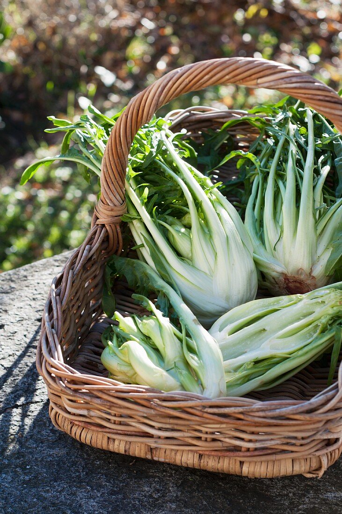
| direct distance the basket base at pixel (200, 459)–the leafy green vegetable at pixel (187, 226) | 14 inches |
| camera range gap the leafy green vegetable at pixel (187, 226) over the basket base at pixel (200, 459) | 10 inches |
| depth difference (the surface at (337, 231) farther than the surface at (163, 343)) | 5 inches |
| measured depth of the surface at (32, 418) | 38 inches |
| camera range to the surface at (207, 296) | 40 inches |
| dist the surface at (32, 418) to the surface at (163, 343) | 8 inches |
